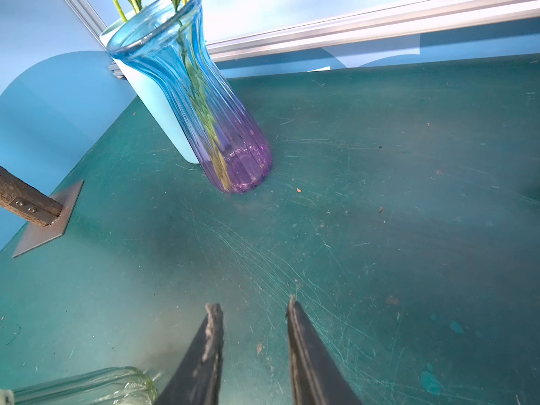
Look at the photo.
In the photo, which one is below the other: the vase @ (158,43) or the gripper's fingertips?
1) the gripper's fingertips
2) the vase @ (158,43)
1
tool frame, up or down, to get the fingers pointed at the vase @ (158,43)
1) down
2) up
2
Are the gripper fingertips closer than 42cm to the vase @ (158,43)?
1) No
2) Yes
2
